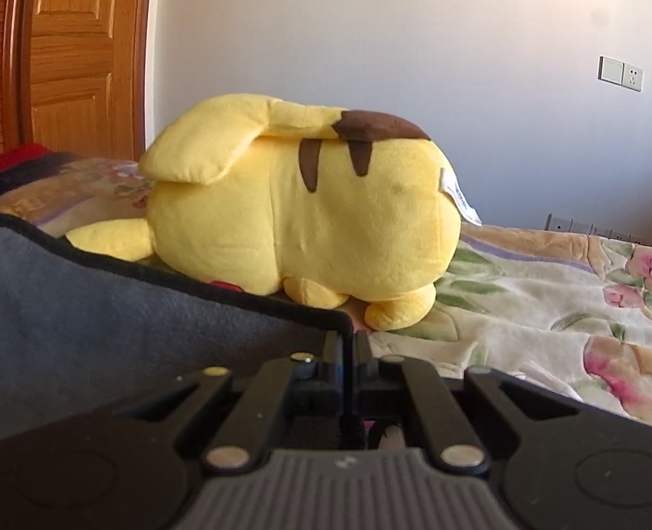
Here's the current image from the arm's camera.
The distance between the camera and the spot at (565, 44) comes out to 0.97 m.
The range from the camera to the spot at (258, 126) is 0.41 m.
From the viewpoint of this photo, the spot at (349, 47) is 1.23 m away.
